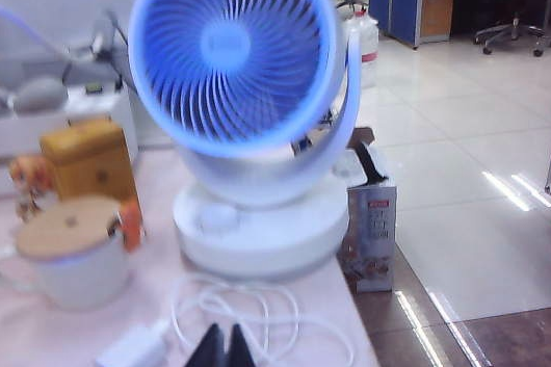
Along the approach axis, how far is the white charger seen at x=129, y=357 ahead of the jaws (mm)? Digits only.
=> 177
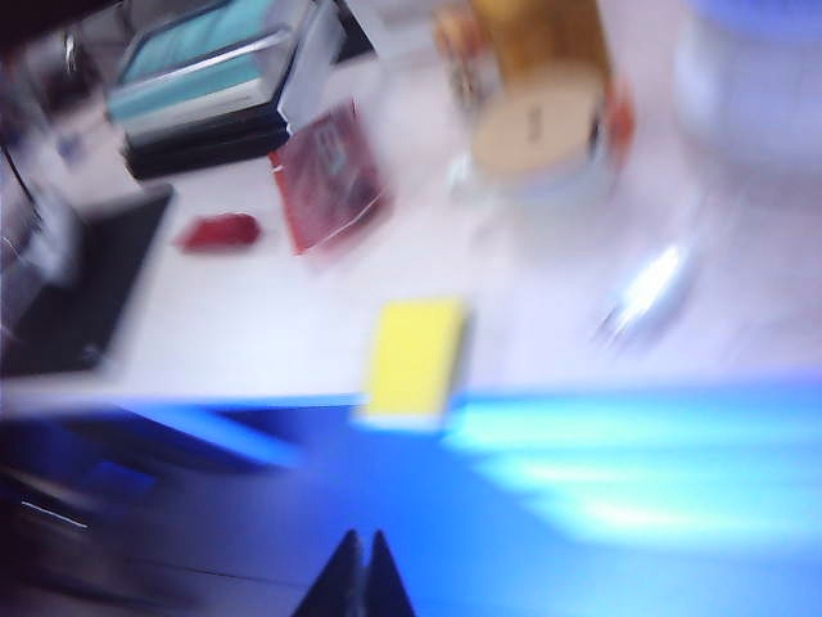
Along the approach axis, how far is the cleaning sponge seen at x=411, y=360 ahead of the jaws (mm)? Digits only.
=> 290
